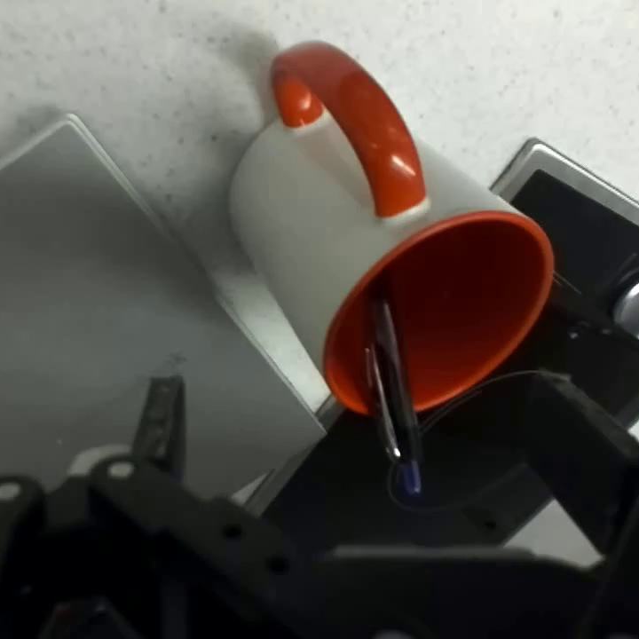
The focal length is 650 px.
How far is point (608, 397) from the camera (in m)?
0.477
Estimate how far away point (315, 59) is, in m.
0.201
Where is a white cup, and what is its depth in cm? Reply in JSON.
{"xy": [358, 214], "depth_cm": 19.8}
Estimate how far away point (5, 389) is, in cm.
27.4
